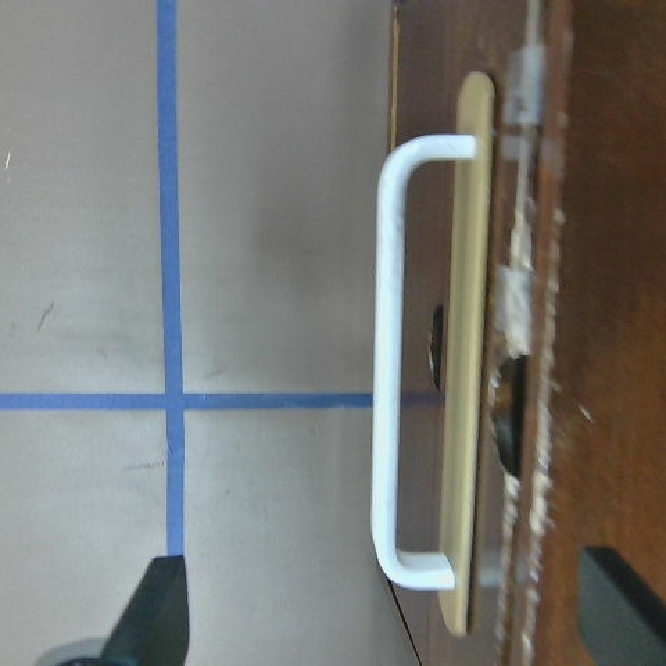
Question: How far is the white handle laterally from where the fingertips are, in centimetres?
Answer: right by 1.7 cm

Question: How far into the scene is the white handle, counting from the camera, in centimetres?
Answer: 23.9 cm

Question: How much up-down offset separates the white handle from the TCP's approach line in the tool frame, in centimetres?
Answer: down by 3.8 cm

